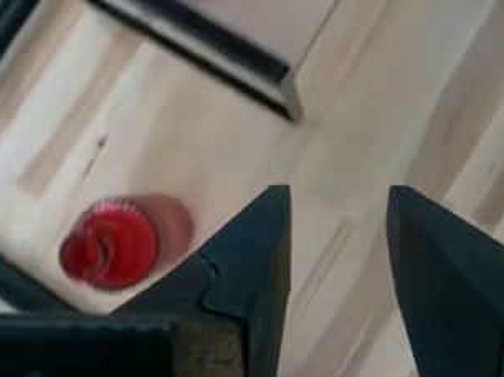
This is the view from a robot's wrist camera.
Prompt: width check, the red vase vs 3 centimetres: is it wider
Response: yep

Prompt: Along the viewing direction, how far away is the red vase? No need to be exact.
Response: 30 centimetres

